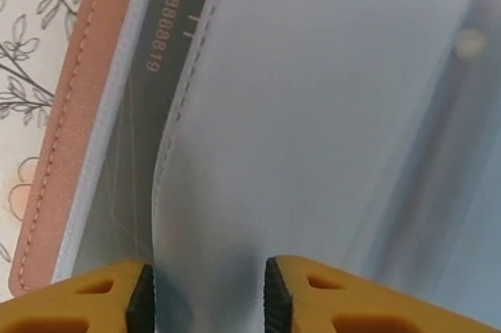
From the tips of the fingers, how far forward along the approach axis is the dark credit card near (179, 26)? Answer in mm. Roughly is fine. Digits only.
35
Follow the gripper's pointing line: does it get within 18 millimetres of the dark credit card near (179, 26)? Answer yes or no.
no
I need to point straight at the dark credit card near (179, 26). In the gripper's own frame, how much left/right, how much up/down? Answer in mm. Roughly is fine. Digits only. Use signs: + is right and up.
(-6, 36)
